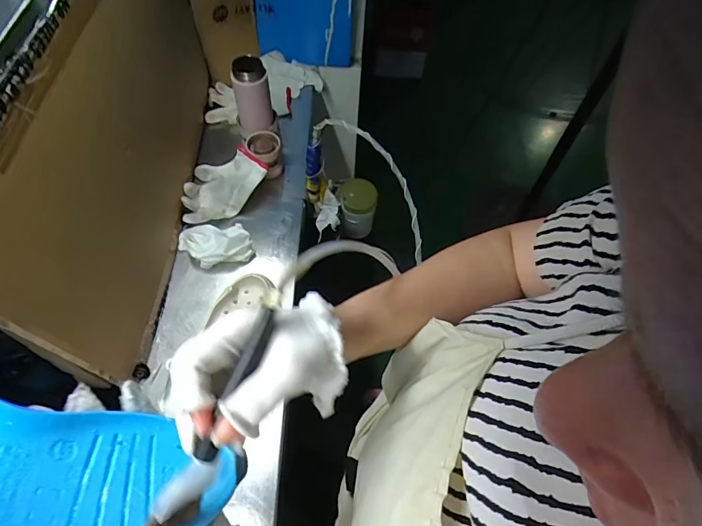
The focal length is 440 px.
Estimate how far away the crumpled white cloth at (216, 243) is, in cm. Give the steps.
Endpoints: (179, 251), (250, 238)
True size ≈ 12.7 cm
Size in pixels = √((250 − 179)² + (251 − 238)²) = 72 px
Distance = focal length × true size / size in pixels = 440 × 12.7 / 72 = 77.6 cm
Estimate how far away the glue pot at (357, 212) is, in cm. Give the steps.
Endpoints: (357, 178), (357, 239)
True size ≈ 12.9 cm
Size in pixels = 239 − 178 = 61 px
Distance = focal length × true size / size in pixels = 440 × 12.9 / 61 = 93.0 cm
